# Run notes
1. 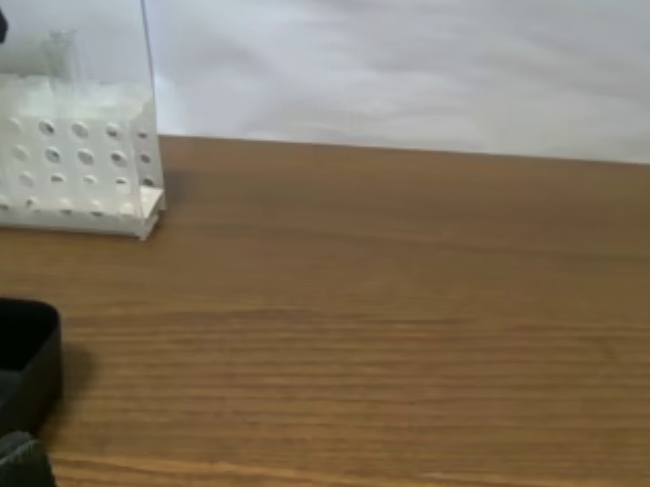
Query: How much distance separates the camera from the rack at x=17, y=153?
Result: 45.7 cm.
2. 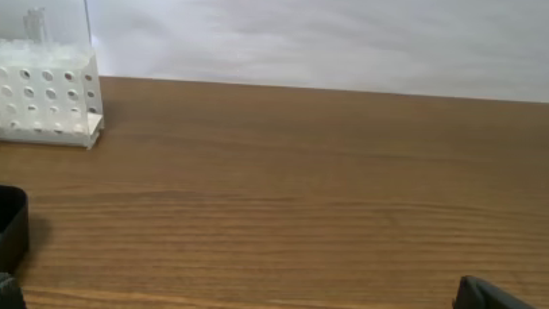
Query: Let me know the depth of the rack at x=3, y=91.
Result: 42.0 cm.
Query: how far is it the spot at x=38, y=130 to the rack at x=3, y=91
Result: 5.0 cm.
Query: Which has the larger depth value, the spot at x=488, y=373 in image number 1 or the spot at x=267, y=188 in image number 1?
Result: The spot at x=267, y=188 in image number 1.
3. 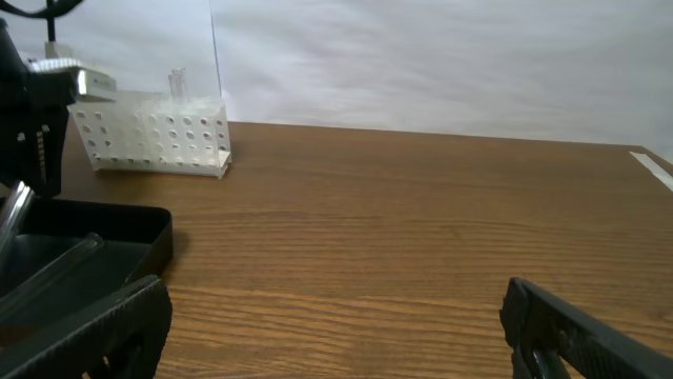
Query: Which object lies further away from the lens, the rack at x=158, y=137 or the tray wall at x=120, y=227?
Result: The rack.
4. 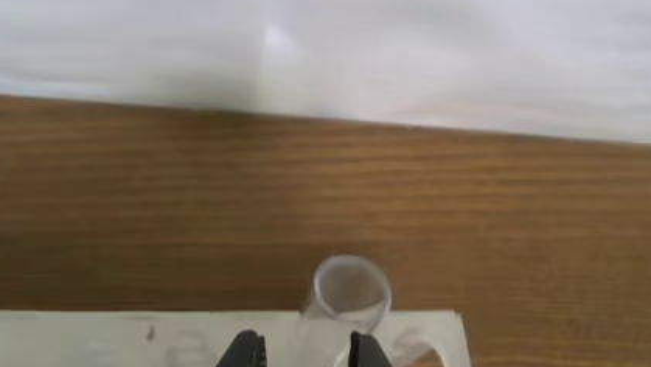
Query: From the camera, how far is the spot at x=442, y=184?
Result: 28.6 cm.
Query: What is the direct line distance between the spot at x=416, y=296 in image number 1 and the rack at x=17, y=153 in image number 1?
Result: 27.9 cm.
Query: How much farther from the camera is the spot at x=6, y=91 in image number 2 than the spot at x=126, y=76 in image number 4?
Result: 16.4 cm.
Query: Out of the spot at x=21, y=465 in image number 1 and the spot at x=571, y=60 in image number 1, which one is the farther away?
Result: The spot at x=571, y=60 in image number 1.
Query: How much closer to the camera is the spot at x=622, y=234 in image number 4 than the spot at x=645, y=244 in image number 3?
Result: 9.8 cm.
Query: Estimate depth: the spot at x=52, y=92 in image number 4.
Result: 26.0 cm.
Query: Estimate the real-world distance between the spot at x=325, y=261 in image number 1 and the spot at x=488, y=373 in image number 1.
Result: 14.5 cm.
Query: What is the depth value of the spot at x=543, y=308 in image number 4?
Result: 25.8 cm.
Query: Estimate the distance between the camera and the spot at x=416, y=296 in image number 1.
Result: 42.3 cm.
